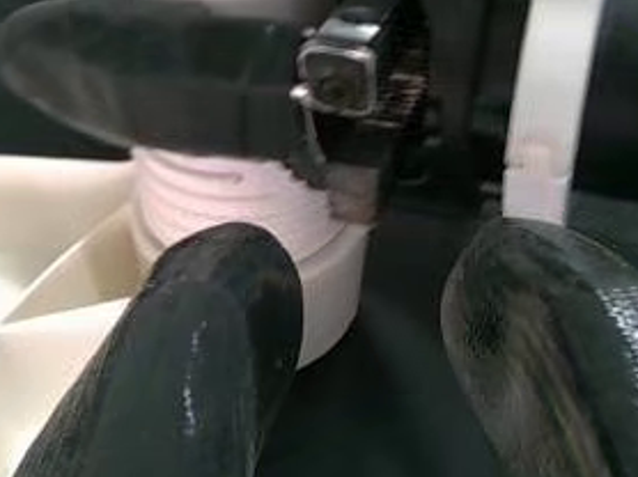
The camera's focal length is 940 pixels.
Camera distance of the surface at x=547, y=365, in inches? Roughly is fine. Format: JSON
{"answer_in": 3}
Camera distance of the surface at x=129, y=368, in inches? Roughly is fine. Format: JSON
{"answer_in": 3}
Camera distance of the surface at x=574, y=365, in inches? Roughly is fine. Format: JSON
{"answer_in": 3}
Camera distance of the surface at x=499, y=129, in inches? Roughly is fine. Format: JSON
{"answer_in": 6}
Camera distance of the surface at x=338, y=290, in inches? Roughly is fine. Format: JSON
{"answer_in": 9}
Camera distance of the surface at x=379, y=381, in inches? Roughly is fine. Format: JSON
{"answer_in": 9}
